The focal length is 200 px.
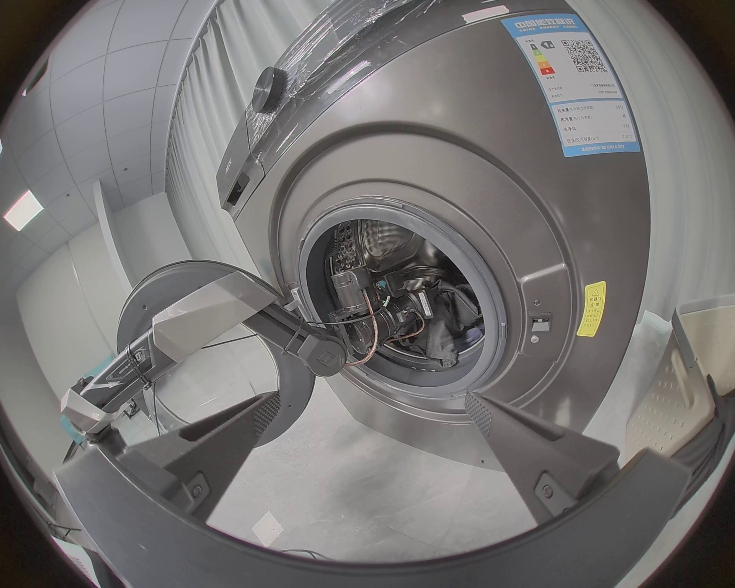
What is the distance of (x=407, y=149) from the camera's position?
0.467 ft

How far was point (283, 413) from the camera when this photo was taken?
0.389 m

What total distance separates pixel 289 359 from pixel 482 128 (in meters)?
0.444

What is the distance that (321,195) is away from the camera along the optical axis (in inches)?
8.82

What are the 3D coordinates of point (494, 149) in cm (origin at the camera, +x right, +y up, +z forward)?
(8.8, 10.1, 10.6)

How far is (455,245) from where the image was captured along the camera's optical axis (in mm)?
164

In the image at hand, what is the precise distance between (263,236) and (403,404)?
1.370ft

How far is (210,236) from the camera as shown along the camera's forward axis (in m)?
1.876

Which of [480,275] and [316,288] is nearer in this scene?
[480,275]

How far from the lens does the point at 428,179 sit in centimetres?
15.0

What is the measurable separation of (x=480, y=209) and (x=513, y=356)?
159 mm

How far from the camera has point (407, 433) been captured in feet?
1.428

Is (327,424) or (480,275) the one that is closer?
(480,275)

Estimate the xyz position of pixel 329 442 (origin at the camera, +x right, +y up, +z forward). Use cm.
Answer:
(-13.5, -51.8, 58.5)

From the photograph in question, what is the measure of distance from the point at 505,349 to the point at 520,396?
8.5 cm

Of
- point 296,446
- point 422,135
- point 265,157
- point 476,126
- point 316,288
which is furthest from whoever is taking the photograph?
point 296,446

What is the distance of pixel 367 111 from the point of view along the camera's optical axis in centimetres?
13.3

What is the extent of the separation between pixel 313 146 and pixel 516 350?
308 mm

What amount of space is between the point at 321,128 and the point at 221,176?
0.981 feet

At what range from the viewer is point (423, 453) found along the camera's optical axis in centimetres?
45.3

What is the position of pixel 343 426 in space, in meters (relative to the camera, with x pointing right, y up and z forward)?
(-0.089, -0.479, 0.631)

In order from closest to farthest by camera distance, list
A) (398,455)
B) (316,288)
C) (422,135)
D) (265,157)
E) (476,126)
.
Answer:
1. (476,126)
2. (422,135)
3. (265,157)
4. (316,288)
5. (398,455)

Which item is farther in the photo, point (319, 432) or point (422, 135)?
point (319, 432)
